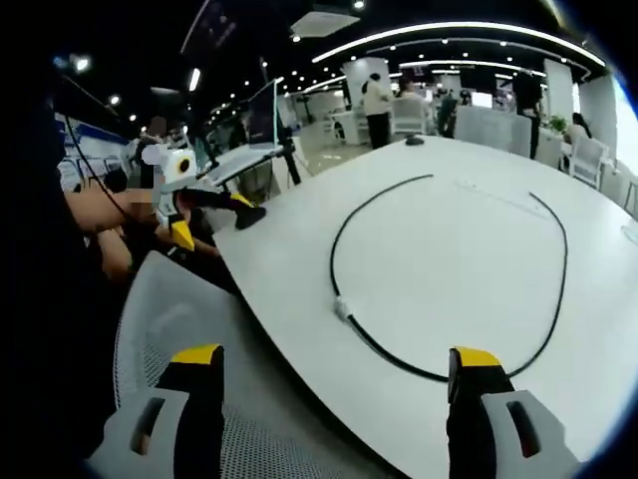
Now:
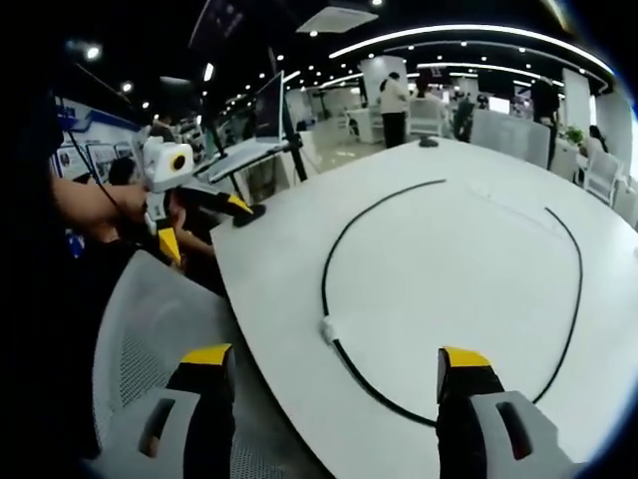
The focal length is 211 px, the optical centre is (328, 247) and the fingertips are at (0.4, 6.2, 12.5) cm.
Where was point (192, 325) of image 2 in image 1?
[209, 319]
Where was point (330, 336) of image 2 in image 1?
[344, 312]
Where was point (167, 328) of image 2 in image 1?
[187, 322]
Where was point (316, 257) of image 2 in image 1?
[321, 248]
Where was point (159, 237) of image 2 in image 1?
[173, 229]
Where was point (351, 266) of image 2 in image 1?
[355, 253]
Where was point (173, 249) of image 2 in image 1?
[189, 240]
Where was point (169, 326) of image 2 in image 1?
[188, 320]
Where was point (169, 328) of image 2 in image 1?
[188, 322]
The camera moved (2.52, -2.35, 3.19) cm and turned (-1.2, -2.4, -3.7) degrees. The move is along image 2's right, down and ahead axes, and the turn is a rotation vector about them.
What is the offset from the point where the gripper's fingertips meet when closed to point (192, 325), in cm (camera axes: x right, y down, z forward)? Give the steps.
Match in image 1: (209, 319)
Lens distortion: too large to triangulate
Estimated depth: about 25.1 cm
Right of the camera: about -20.1 cm
Down from the camera: about 11.6 cm
From the fingertips = (right, down, depth) - fingertips = (-20.1, 11.6, 25.1) - (0.4, 6.2, 12.5) = (-20.5, 5.4, 12.6) cm
Between the fingers? no
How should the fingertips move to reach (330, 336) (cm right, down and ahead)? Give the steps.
Match in image 1: (344, 312)
Lens distortion: too large to triangulate
Estimated depth: about 24.1 cm
Right of the camera: about 0.3 cm
Down from the camera: about 10.7 cm
From the fingertips = (right, down, depth) - fingertips = (0.3, 10.7, 24.1) - (0.4, 6.2, 12.5) = (-0.1, 4.5, 11.6) cm
Between the fingers? no
